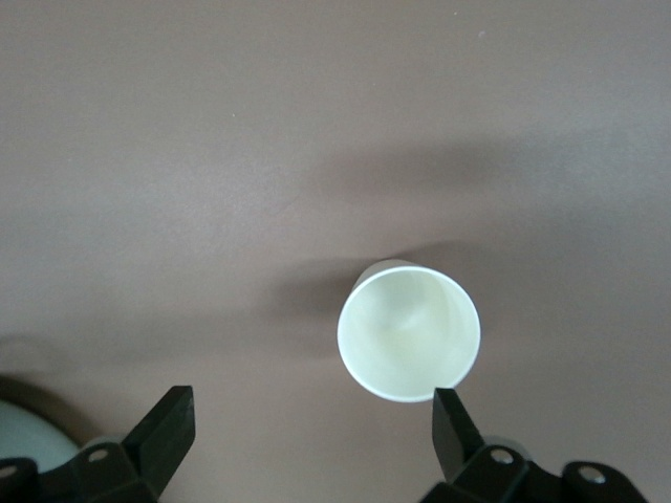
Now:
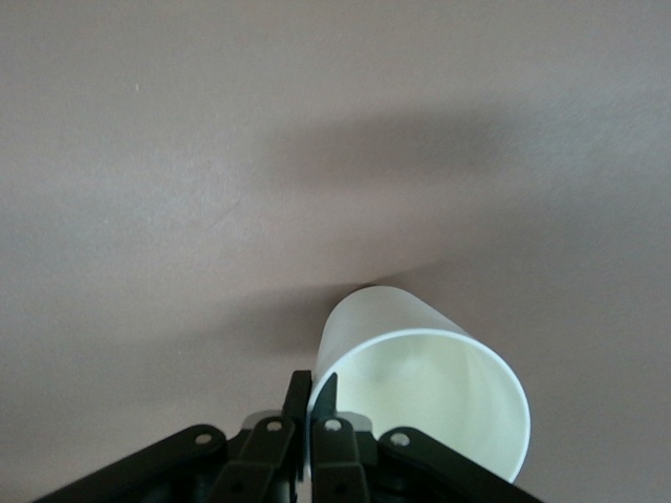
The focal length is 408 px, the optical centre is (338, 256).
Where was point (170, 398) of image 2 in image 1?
[239, 337]
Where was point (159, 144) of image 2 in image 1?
[246, 154]
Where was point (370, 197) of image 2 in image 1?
[391, 196]
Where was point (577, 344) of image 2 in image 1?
[540, 311]
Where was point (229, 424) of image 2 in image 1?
[280, 359]
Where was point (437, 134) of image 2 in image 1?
[440, 154]
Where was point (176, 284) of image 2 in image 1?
[250, 253]
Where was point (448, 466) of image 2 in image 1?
on the gripper
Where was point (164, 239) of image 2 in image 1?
[244, 221]
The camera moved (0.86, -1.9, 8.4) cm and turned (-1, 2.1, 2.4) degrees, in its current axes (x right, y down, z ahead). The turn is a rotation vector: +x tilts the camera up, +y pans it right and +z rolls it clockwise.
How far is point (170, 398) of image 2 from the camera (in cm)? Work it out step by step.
Match in image 1: (239, 337)
Lens distortion: small
Corrected for the turn = (239, 337) rotated by (1, -2.1, -2.4) degrees = (227, 335)
Parallax in y = 335 - 398 = -63 px
Pixels from centre = 335 - 256 = 79 px
Depth = (focal length · move down - pixels from centre · move ahead) / parallax = (408 · (-1.9) - 79 · 8.4) / (-63) = (-775.2 - 663.6) / (-63) = -1438.8 / (-63) = 22.8 cm
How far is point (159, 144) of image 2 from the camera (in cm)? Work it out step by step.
Match in image 1: (246, 154)
Lens distortion: small
Corrected for the turn = (246, 154) rotated by (1, -2.1, -2.4) degrees = (225, 150)
Parallax in x = 225 - 159 = 66 px
Pixels from centre = 225 - 338 = -113 px
Depth = (focal length · move right - pixels from centre · move ahead) / parallax = (408 · 0.86 - (-113) · 8.4) / 66 = (350.88 - (-949.2)) / 66 = 1300.08 / 66 = 19.7 cm
